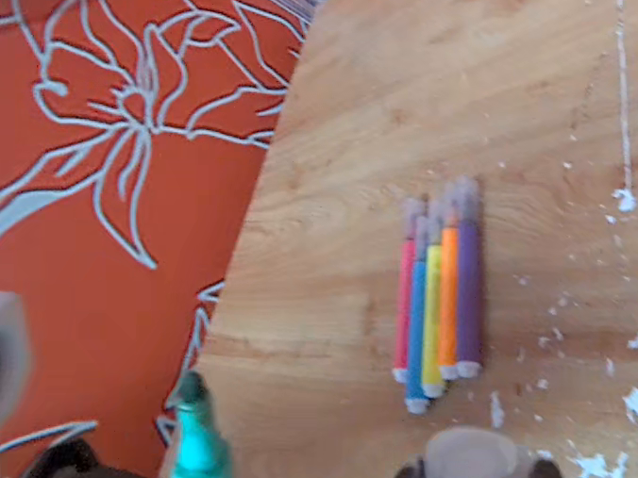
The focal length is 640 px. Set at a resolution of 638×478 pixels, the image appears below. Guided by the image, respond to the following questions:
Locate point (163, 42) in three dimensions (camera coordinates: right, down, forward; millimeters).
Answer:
(-189, -239, 857)

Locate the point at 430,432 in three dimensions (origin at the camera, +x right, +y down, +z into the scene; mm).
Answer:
(76, 116, 428)

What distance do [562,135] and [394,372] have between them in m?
0.19

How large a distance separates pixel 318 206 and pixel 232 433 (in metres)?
0.21

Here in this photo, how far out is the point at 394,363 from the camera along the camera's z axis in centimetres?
46.4

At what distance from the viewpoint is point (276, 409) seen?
0.61 m

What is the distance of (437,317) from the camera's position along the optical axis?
43.8cm

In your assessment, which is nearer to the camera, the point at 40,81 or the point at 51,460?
the point at 51,460

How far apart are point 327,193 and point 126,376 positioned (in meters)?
0.31

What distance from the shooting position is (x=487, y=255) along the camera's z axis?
1.418ft

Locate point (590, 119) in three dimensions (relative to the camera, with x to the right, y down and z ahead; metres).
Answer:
(0.177, -0.072, 0.384)

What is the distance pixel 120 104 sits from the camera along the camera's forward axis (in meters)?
0.83

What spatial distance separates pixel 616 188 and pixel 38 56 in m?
0.67

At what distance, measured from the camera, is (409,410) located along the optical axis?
45.4cm

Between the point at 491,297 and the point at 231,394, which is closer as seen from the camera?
the point at 491,297

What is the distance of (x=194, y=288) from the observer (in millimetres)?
858

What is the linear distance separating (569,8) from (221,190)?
55.0cm

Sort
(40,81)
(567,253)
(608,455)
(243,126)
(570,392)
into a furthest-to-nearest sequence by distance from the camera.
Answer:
1. (243,126)
2. (40,81)
3. (567,253)
4. (570,392)
5. (608,455)

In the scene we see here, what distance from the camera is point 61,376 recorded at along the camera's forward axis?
785 millimetres

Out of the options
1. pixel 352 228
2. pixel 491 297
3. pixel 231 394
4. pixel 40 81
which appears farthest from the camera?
pixel 40 81

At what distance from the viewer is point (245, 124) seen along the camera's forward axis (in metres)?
0.90

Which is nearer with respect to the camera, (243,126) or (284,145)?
(284,145)

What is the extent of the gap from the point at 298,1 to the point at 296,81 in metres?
0.14
